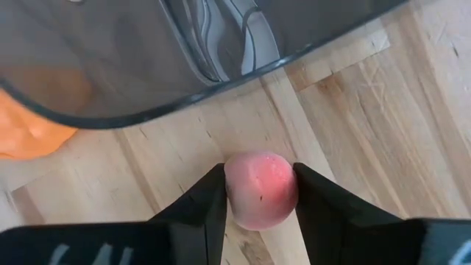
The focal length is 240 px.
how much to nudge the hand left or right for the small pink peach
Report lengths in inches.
0.1 in left.

